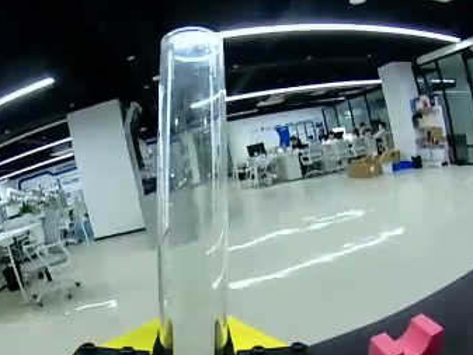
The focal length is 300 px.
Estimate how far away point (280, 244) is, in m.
3.059
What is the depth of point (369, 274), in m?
2.002
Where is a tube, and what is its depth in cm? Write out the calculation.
Position in the image: (194, 173)
Opposite edges: (159, 279), (225, 279)
Span in pixels = 225 − 159 = 66 px
Physical span ≈ 2.3 cm
Depth = focal length × physical span / span in pixels = 300 × 2.3 / 66 = 10.5 cm
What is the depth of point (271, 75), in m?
5.131
